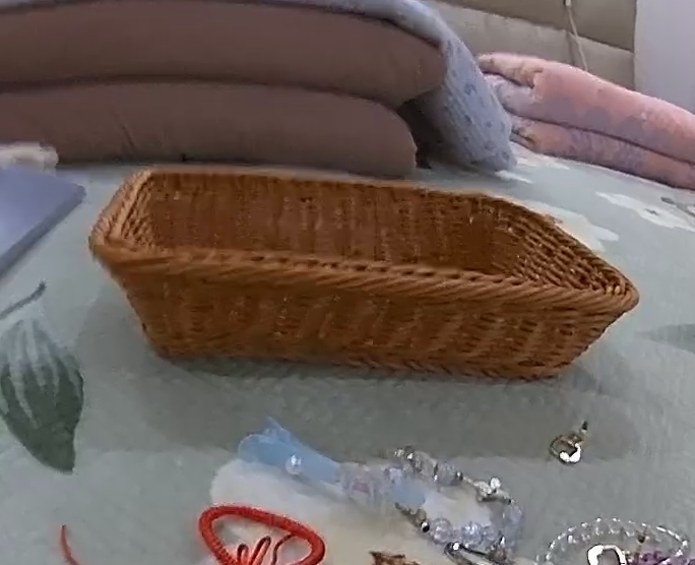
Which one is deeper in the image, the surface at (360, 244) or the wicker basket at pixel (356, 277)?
The surface at (360, 244)

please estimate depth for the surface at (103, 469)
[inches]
~8.7 inches

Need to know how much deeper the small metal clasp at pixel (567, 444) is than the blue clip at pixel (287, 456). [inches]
~2.0 inches

